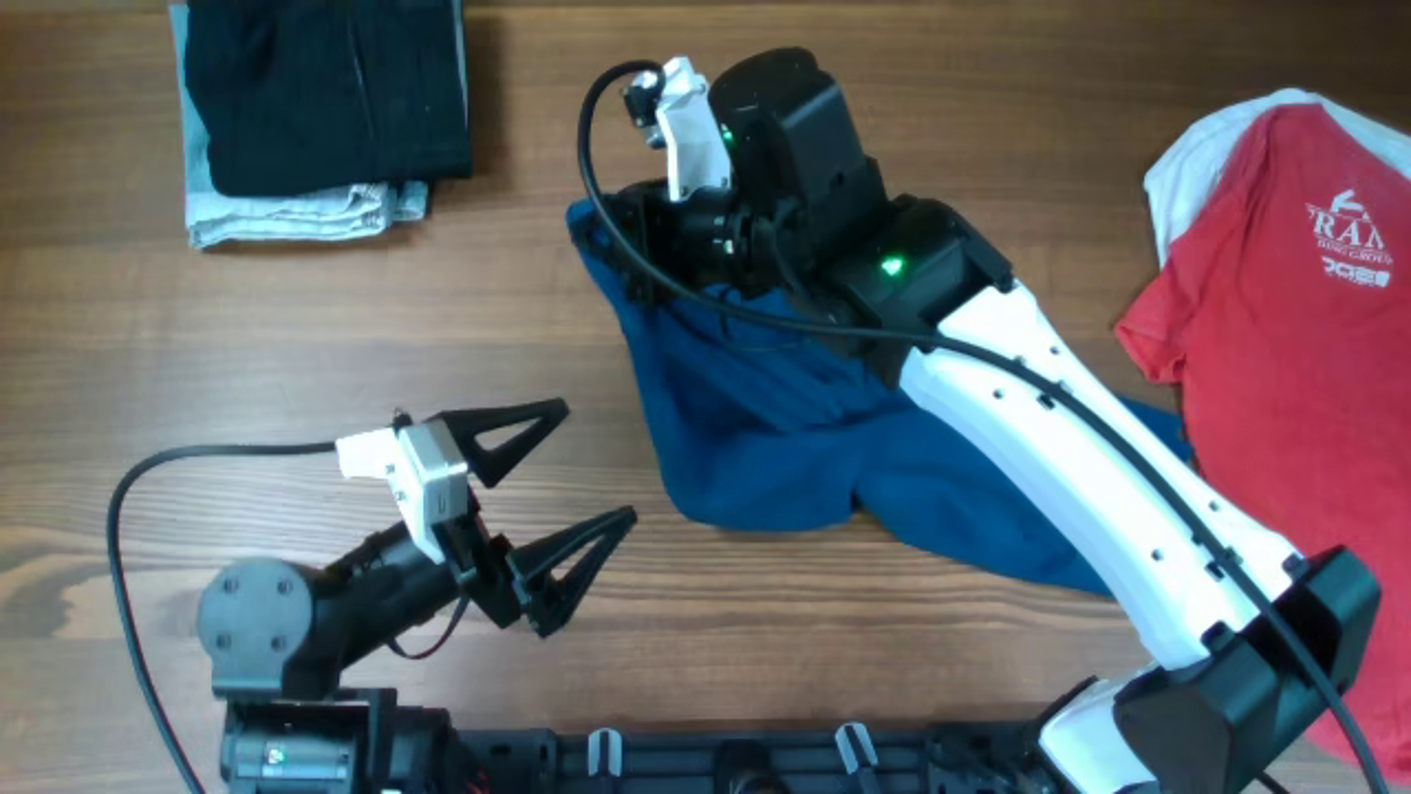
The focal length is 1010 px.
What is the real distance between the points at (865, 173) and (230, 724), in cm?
45.2
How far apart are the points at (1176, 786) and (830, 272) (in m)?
0.292
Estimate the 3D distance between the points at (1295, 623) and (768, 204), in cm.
31.6
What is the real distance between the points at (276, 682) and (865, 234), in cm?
36.3
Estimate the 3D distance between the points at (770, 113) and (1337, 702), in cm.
37.3
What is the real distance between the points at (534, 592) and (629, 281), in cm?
18.4
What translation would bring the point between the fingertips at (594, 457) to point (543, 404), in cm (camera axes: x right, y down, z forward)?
-3.3, -3.2, 1.7
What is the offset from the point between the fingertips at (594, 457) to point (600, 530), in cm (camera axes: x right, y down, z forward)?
0.8, 3.8, -4.2
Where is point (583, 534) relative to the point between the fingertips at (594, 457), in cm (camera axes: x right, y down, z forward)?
-0.1, 4.0, -5.0
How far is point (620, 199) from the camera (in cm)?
60.5
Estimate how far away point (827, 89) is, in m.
0.470
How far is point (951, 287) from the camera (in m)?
0.467
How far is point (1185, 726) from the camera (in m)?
0.423
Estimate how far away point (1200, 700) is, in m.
0.395
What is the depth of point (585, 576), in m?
0.580
